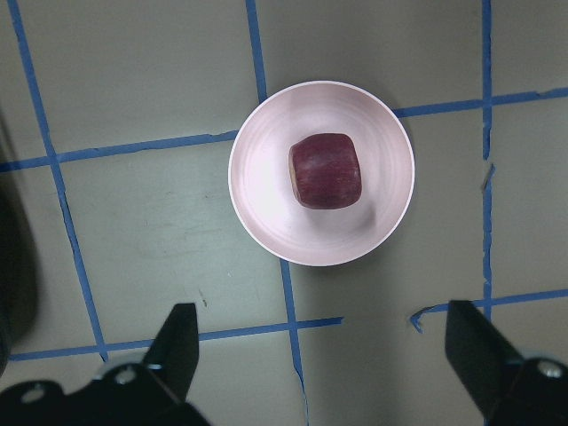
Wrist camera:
> Taking depth into account, what's the distance between pixel (200,382) and the plate at (258,214)? Tell me briefly.
It's about 23.3 centimetres.
> How far off is pixel (200,382) from whoever took this picture? Tell me briefly.
It's 51.9 centimetres away.
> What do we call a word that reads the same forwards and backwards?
It is called a palindrome.
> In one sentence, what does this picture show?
A dark red object sits on a pale pink plate, on a greyish surface marked with blue tape lines, with black gripper fingers at the bottom edge.
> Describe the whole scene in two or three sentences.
The camera looks down on a greyish surface divided by a grid of blue tape lines. A pale plate holding a single dark red, rounded blocky object rests on it. Dark gripper fingers reach in from the bottom corners, and a blurry dark shape is at the left edge.
> What distance is there between pixel (518,328) and pixel (555,203)? Tell me briefly.
It comes to 15.9 centimetres.
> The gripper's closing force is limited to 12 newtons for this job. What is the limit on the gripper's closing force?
The closing force is limited to 12 newtons.
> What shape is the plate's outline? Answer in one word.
Round
> Give me the range from the camera to pixel (461,282). Tell me briefly.
Its depth is about 49.2 centimetres.
